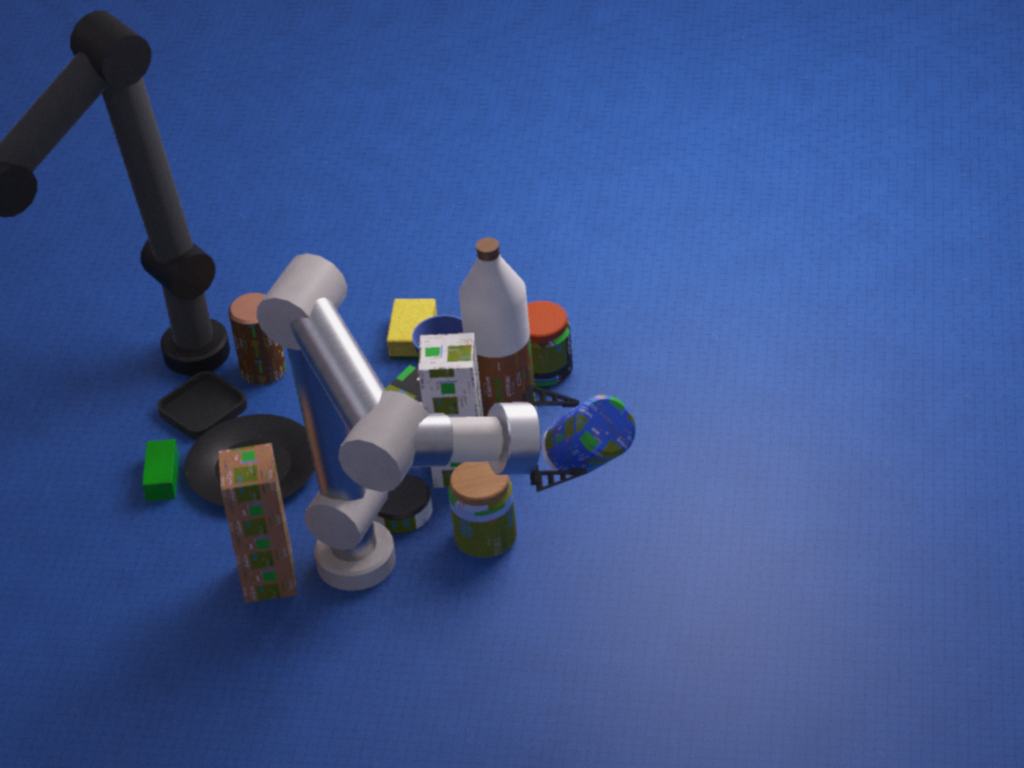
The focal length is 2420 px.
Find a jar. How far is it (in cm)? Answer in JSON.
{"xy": [482, 510], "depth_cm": 307.7}
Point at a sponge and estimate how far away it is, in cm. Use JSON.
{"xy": [405, 326], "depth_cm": 343.7}
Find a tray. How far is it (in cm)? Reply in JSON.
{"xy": [201, 404], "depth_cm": 339.8}
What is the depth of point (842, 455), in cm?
323.4
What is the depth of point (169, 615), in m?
3.107
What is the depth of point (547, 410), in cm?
334.1
